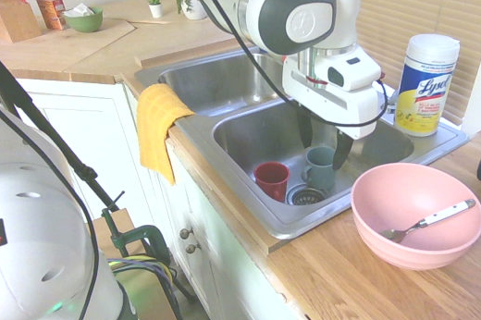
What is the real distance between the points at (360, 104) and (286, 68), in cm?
18.0
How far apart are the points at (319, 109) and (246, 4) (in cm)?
21.4
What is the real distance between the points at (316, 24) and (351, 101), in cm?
12.0
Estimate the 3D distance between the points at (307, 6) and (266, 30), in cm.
5.4
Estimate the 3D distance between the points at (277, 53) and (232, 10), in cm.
8.2
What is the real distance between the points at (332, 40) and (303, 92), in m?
0.132
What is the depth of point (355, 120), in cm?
52.2
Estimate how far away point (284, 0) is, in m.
0.409
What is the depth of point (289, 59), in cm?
61.5
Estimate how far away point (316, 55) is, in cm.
51.4
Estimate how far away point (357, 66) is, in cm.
50.6
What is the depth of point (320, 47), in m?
0.511
